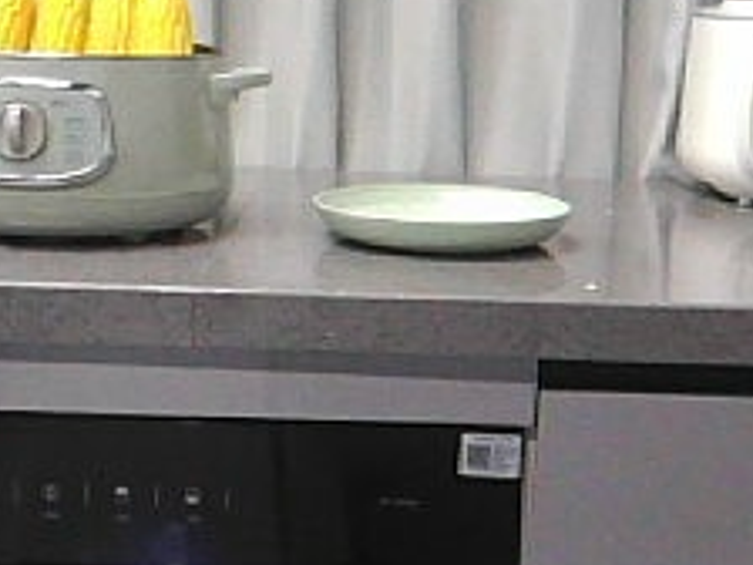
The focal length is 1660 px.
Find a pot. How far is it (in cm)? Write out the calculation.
Location: (25, 146)
Opposite edges: (62, 237), (69, 55)
Size in pixels = √((69 - 62)² + (237 - 55)²) = 182 px
Real size ≈ 12.6 cm
Depth = focal length · real size / size in pixels = 1660 · 12.6 / 182 = 114.9 cm
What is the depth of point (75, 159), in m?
1.150
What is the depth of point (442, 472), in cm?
110.8
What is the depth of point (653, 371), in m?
1.085
